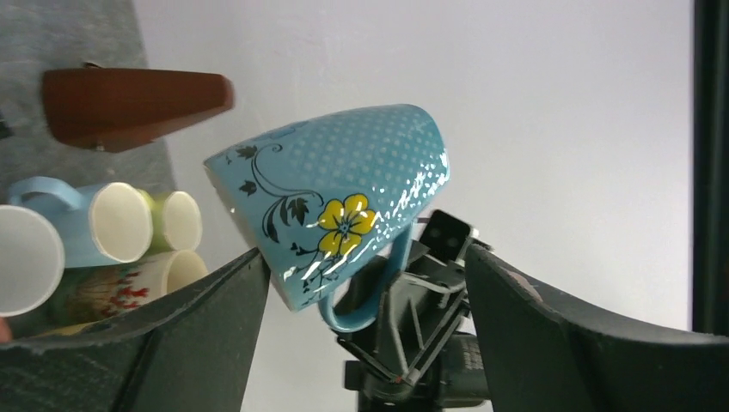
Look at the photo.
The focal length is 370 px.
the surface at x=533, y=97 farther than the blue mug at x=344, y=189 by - 516 mm.
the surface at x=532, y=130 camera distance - 671 mm.
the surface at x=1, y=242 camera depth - 277 mm.
